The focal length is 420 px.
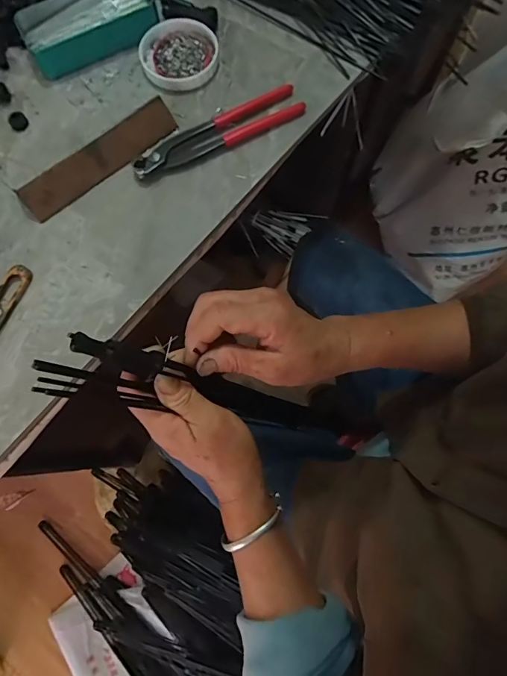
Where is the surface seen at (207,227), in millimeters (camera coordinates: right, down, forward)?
(-47, -114, 435)

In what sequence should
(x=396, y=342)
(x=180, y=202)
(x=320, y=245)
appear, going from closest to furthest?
1. (x=396, y=342)
2. (x=180, y=202)
3. (x=320, y=245)

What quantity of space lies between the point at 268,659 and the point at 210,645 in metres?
0.785

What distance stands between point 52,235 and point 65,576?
98.4 centimetres

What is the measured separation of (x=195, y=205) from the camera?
1.444 ft

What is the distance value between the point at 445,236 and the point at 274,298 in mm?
966

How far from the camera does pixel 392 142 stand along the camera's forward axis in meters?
1.031

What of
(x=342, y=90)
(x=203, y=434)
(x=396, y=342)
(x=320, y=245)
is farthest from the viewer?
(x=320, y=245)

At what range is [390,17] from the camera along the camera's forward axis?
19.63 inches

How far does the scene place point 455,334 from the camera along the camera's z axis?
1.160 ft

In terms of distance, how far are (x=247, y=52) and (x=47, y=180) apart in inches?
11.06

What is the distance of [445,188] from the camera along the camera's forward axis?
1.034m

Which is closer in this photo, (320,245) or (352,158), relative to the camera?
(320,245)

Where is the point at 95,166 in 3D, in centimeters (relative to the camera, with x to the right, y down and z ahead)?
(-16.8, -18.3, 44.8)

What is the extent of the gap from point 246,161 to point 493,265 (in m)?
0.963

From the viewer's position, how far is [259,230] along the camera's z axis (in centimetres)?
128.9

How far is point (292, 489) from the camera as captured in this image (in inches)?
20.83

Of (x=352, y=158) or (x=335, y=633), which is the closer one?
(x=335, y=633)

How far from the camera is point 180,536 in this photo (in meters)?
0.944

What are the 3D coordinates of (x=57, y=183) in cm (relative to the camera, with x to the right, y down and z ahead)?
(-20.5, -16.1, 43.8)

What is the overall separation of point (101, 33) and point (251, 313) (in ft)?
1.406

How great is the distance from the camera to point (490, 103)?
2.628 ft
